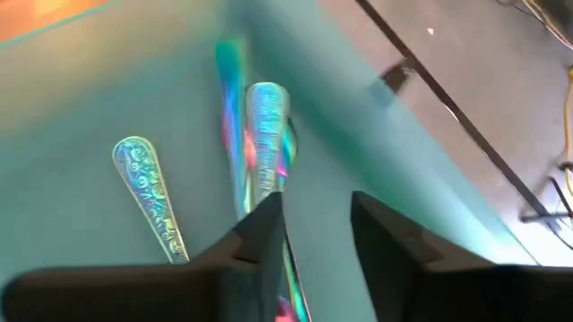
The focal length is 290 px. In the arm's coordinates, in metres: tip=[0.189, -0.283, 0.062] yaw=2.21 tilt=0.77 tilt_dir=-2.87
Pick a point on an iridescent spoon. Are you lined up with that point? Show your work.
Iridescent spoon: pixel (134, 155)
Going straight down, the gripper lands at: (266, 228)
Offset right in the image ≈ -0.074 m
Offset up in the image ≈ 0.035 m
Image right, in the arm's axes = (cos(yaw), sin(yaw)) = (cos(2.21), sin(2.21)) = (-0.597, 0.803)
Image up, in the arm's axes = (-sin(yaw), cos(yaw)) = (-0.803, -0.597)
Move = offset right × image right + offset up × image up = -0.074 × (-0.597, 0.803) + 0.035 × (-0.803, -0.597) = (0.016, -0.080) m
Goal = tip + move = (0.189, -0.283) + (0.016, -0.080) = (0.205, -0.363) m
Distance to move = √(0.016² + (-0.080)²) = 0.082 m
Lined up (within 0.02 m)? 0.082 ≥ 0.02, so no
